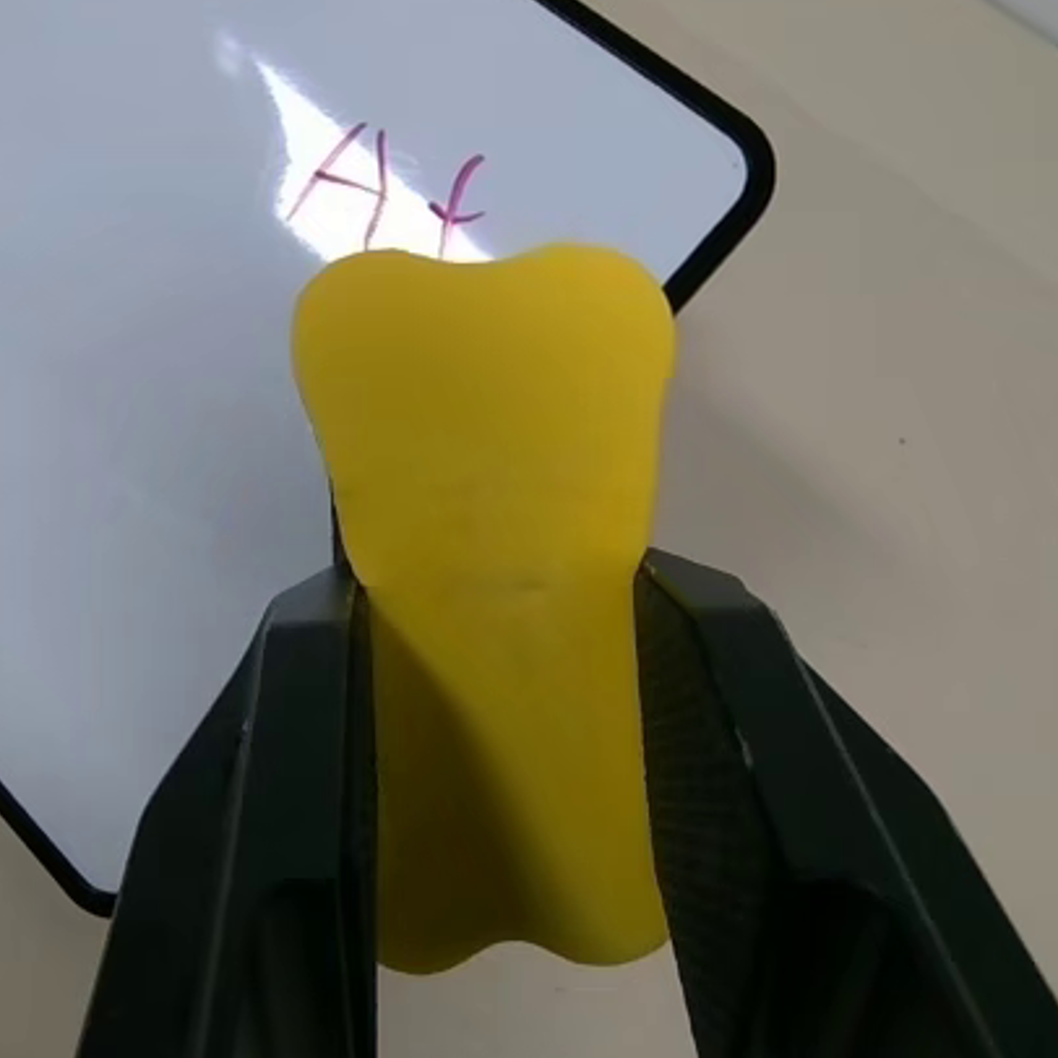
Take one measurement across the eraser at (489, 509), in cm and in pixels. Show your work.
Physical span ≈ 6.4 cm
Opposite edges: (482, 261), (502, 941)
Span in pixels = sqrt((502 - 482)^2 + (941 - 261)^2) = 680 px
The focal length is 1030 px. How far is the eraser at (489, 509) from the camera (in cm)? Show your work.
Depth = focal length * physical span / span in pixels = 1030 * 6.4 / 680 = 9.7 cm
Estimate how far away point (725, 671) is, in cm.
7.3
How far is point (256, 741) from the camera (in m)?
0.069
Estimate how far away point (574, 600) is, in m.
0.093
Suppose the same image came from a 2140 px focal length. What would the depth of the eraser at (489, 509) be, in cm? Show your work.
Depth = focal length * physical span / span in pixels = 2140 * 6.4 / 680 = 20.1 cm
